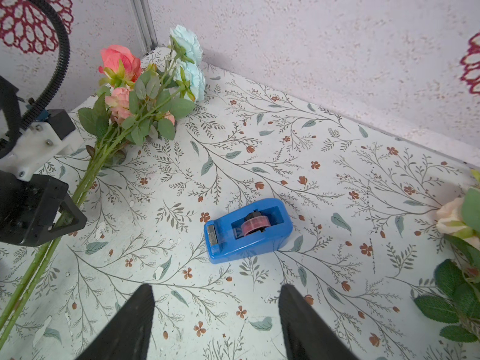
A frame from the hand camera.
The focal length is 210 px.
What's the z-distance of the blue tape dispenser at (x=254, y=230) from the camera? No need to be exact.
~27 centimeters

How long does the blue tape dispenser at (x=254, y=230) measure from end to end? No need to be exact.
~11 centimeters

